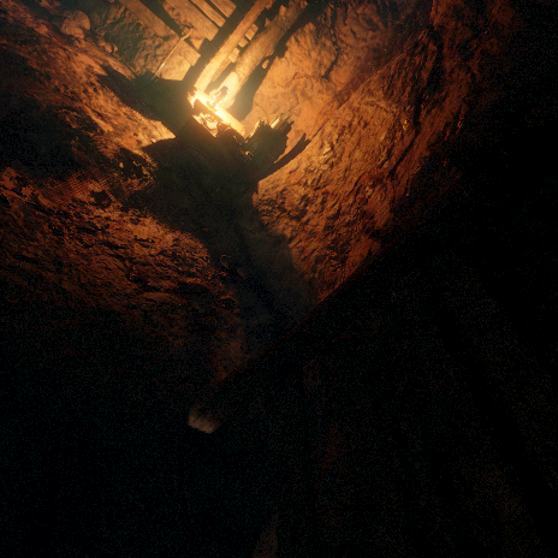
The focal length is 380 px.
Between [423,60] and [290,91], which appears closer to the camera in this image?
[423,60]

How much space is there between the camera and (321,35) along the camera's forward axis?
22.3 ft

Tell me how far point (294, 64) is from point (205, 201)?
3.60 metres

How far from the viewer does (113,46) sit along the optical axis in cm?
675

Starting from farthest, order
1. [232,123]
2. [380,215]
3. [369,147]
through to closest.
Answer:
[232,123]
[369,147]
[380,215]

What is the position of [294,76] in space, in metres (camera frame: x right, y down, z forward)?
(0.30, -3.95, 7.15)

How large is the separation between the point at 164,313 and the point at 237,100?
18.8ft

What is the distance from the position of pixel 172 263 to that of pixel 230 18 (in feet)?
15.6

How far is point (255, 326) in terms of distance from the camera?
454 centimetres

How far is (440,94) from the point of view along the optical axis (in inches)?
140

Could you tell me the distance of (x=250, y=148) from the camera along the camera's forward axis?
6.65 meters

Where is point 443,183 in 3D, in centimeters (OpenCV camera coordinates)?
(125, -73, 279)

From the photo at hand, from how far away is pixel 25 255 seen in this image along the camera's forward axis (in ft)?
10.1

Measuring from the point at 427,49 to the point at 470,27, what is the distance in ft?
1.54

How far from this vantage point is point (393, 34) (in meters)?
6.30

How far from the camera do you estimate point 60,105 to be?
14.6 feet

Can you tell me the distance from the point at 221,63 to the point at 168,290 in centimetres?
471

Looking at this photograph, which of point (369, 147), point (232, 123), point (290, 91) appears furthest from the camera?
point (290, 91)

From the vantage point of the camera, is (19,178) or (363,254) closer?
(363,254)

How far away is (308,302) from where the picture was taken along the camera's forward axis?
444cm

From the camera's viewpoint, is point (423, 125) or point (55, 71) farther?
point (55, 71)

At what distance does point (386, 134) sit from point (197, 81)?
4232mm

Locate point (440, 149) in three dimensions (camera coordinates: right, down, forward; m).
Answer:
(1.26, -1.01, 2.84)
